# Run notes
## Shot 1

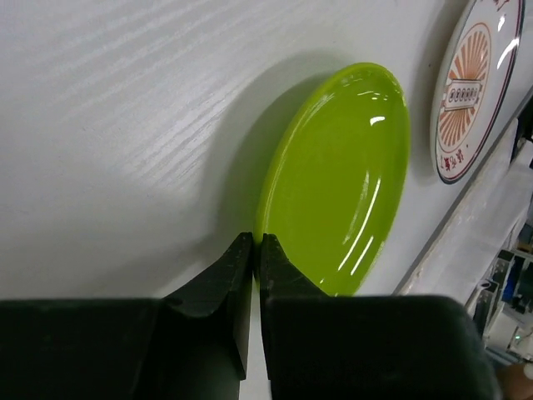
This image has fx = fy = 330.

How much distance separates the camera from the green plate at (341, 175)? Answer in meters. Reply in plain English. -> The picture puts the green plate at (341, 175) at a depth of 0.196m.
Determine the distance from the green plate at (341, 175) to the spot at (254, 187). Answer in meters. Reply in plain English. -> The actual distance between the green plate at (341, 175) and the spot at (254, 187) is close to 0.066m.
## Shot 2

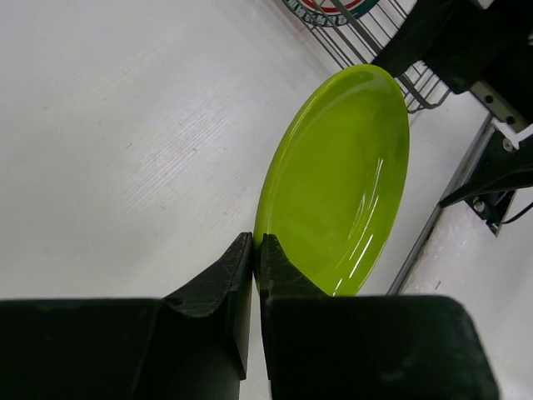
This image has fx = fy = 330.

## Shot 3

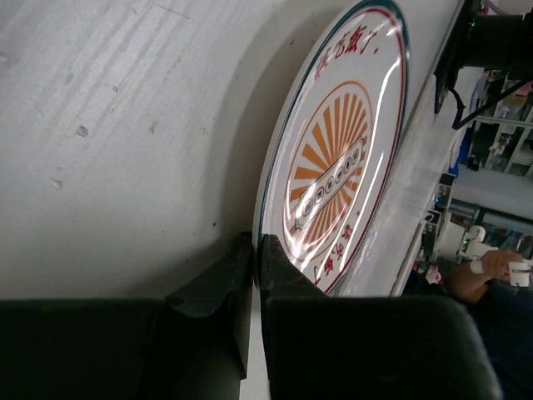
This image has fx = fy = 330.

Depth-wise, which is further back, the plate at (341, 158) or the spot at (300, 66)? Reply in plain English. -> Between the plate at (341, 158) and the spot at (300, 66), the greater distance from the camera belongs to the plate at (341, 158).
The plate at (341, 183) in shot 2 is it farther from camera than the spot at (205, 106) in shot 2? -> no
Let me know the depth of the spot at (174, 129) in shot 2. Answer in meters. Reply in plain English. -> The spot at (174, 129) in shot 2 lies at roughly 0.428m from the camera.
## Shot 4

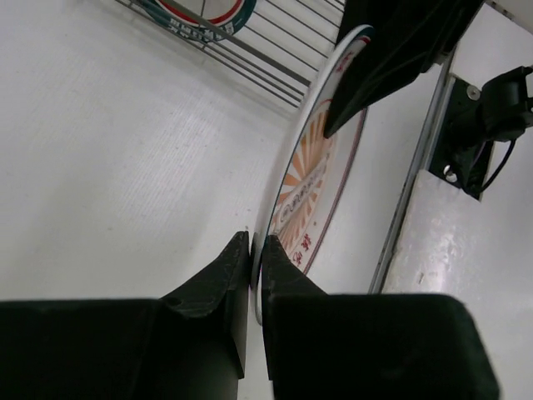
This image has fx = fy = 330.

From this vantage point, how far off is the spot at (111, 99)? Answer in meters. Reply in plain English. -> Measured from the camera, the spot at (111, 99) is 0.426m away.
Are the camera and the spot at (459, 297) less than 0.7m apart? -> yes
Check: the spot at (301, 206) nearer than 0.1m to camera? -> no
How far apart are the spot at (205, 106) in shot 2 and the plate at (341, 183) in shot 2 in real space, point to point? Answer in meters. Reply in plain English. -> The real-world distance between the spot at (205, 106) in shot 2 and the plate at (341, 183) in shot 2 is approximately 0.308m.
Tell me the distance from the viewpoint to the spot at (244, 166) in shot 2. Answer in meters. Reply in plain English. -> From the lens, the spot at (244, 166) in shot 2 is about 0.457m away.
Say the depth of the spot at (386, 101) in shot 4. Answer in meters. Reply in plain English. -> The distance between the camera and the spot at (386, 101) in shot 4 comes out to 0.547m.
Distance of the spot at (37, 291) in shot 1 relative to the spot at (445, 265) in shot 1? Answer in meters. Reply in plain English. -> The real-world distance between the spot at (445, 265) in shot 1 and the spot at (37, 291) in shot 1 is approximately 0.505m.
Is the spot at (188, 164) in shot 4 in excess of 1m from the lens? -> no
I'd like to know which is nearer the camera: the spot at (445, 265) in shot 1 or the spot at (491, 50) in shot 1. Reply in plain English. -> Comparing the spot at (445, 265) in shot 1 with the spot at (491, 50) in shot 1, the nearer to the camera is the spot at (491, 50) in shot 1.
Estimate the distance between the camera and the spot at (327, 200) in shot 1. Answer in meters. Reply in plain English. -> The camera is separated from the spot at (327, 200) in shot 1 by 0.193m.
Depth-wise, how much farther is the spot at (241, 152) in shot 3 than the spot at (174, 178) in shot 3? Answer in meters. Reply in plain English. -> How much farther the spot at (241, 152) in shot 3 is than the spot at (174, 178) in shot 3 from the camera: 0.023m.
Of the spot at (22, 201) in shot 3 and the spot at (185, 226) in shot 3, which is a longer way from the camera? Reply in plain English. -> Of the spot at (22, 201) in shot 3 and the spot at (185, 226) in shot 3, the more remote from the camera is the spot at (185, 226) in shot 3.
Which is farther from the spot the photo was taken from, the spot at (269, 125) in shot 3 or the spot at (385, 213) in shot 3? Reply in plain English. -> Checking the spot at (269, 125) in shot 3 against the spot at (385, 213) in shot 3, the farther from the camera turns out to be the spot at (385, 213) in shot 3.
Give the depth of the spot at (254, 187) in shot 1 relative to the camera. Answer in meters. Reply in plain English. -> Seen from the camera, the spot at (254, 187) in shot 1 lies at a depth of 0.155m.
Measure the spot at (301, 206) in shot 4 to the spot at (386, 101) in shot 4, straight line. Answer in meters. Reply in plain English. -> The spot at (386, 101) in shot 4 lies at a distance from the spot at (301, 206) in shot 4 of about 0.433m.
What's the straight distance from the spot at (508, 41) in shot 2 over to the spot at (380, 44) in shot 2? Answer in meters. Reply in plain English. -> The estimated distance from the spot at (380, 44) in shot 2 to the spot at (508, 41) in shot 2 is 0.429m.
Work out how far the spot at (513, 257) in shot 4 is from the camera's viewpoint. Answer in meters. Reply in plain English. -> The spot at (513, 257) in shot 4 appears at a camera distance of 0.567m.
